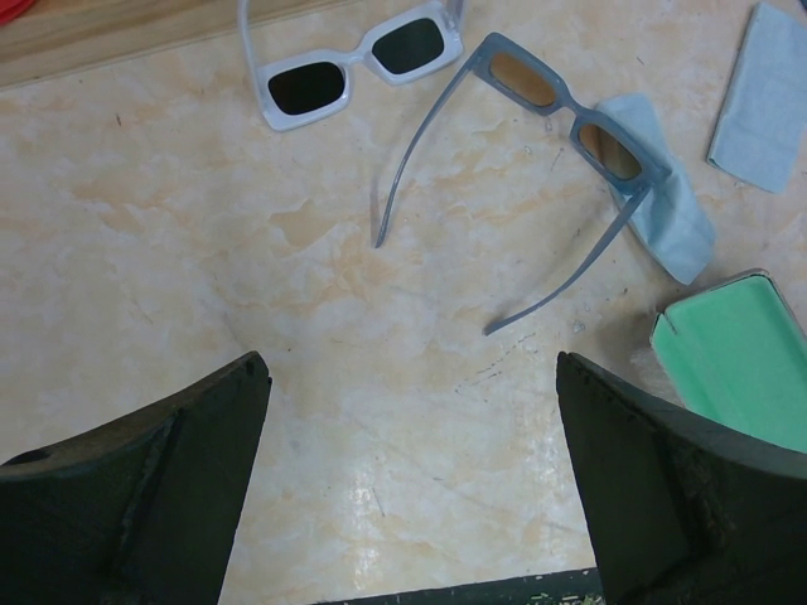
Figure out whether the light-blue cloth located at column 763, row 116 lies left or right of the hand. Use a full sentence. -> Relative to the end effector, the light-blue cloth located at column 763, row 116 falls on the right.
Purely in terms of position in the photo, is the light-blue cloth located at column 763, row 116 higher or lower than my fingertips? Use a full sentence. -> The light-blue cloth located at column 763, row 116 is higher in the photo.
